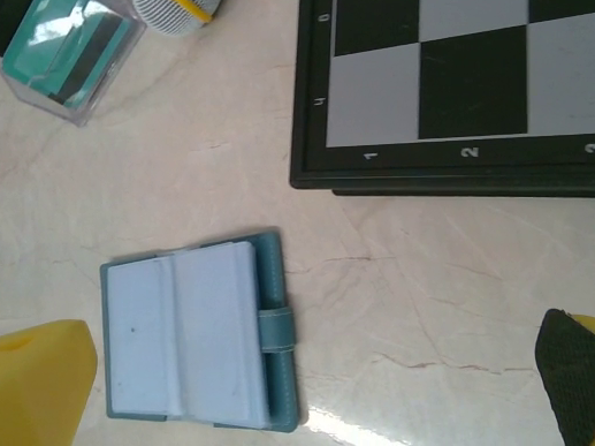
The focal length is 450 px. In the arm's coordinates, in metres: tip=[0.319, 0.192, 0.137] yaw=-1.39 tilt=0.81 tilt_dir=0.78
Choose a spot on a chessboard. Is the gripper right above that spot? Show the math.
Chessboard: at (489, 31)
Going straight down, the gripper lands at: (465, 294)
Gap right in the image ≈ 0.026 m
Gap up in the image ≈ 0.098 m
Image right, in the arm's axes = (cos(yaw), sin(yaw)) = (cos(-1.39), sin(-1.39)) = (0.180, -0.984)
Image up, in the arm's axes = (-sin(yaw), cos(yaw)) = (0.984, 0.180)
Move = gap right × image right + gap up × image up = 0.026 × (0.180, -0.984) + 0.098 × (0.984, 0.180) = (0.101, -0.008) m
Target = tip + move = (0.319, 0.192) + (0.101, -0.008) = (0.420, 0.184) m
Length of the move = √(0.101² + (-0.008)²) = 0.101 m
Lined up (within 0.02 m)? 0.101 ≥ 0.02, so no
